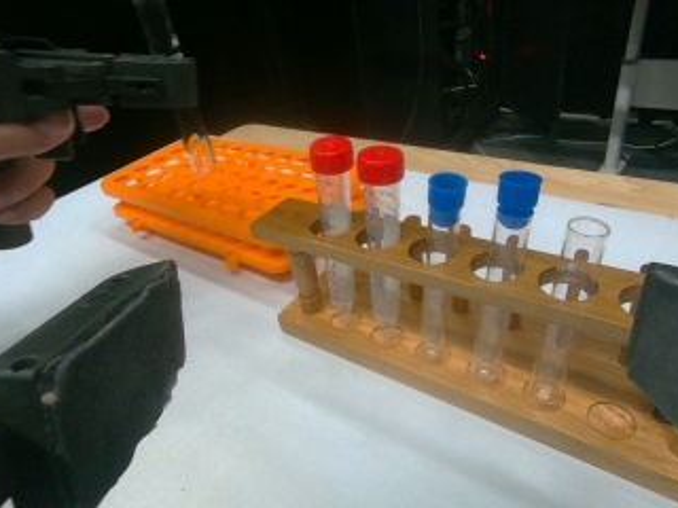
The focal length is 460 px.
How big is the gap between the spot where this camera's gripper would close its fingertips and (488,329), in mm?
122

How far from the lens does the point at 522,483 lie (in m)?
0.20

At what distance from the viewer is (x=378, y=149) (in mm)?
204

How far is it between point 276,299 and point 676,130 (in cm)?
204.9

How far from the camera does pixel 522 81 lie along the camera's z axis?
5.937 ft

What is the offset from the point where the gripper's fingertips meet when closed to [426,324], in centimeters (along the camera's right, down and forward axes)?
(3.2, 3.0, 12.5)

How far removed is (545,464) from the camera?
0.683 ft

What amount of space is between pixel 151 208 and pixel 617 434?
1.245 feet

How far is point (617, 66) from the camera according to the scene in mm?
1860

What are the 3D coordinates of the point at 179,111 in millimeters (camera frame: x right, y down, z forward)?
(-91, -82, 266)

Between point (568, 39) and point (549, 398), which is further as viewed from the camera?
point (568, 39)

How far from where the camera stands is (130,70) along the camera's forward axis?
0.783ft

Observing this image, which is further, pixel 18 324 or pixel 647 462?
pixel 18 324

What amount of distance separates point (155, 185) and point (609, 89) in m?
2.10

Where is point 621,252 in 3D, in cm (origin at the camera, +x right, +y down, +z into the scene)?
(20.2, -0.1, 31.9)

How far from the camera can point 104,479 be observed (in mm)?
66

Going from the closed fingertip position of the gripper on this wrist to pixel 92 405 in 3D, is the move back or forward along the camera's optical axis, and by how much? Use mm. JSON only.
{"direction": "back", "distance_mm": 49}

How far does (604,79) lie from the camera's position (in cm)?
190.9

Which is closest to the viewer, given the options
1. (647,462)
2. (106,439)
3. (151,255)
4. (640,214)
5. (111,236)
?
(106,439)

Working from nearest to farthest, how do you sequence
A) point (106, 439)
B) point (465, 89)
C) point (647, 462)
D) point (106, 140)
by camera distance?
1. point (106, 439)
2. point (647, 462)
3. point (106, 140)
4. point (465, 89)

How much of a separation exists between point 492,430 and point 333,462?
0.08 metres

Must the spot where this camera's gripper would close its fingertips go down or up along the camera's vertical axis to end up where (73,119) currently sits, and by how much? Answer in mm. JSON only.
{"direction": "up", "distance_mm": 74}

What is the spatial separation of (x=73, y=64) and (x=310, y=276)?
0.532ft

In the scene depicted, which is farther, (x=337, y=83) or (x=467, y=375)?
(x=337, y=83)

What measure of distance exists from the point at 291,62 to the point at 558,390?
5.386ft

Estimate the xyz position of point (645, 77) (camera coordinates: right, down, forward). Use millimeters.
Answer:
(962, -556, 1397)

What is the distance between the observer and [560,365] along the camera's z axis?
0.21 meters
